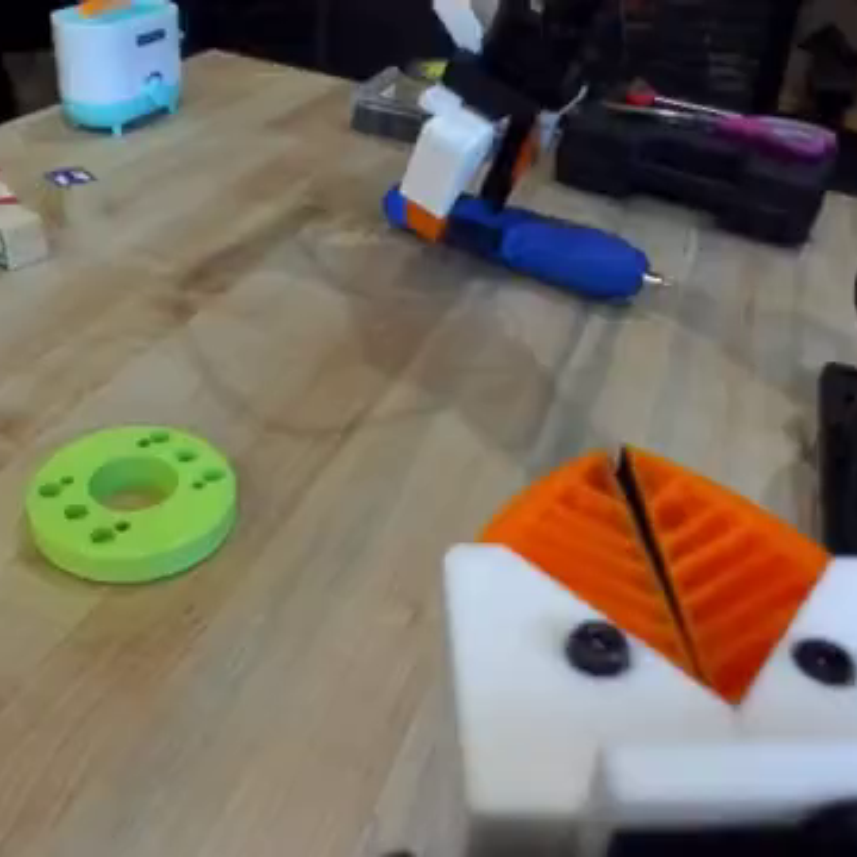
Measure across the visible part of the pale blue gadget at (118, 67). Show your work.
Actual size ≈ 11.5 cm
Edges: (58, 67), (182, 67)
Size in pixels = 182 - 58 = 124 px
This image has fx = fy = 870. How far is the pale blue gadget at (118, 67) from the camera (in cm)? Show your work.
Depth = focal length × actual size / size in pixels = 870 × 11.5 / 124 = 80.7 cm
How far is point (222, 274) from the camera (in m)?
0.591
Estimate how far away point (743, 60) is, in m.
1.596
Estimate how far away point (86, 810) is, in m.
0.286
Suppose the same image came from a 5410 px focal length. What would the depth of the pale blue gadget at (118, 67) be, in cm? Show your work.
Depth = focal length × actual size / size in pixels = 5410 × 11.5 / 124 = 501.7 cm
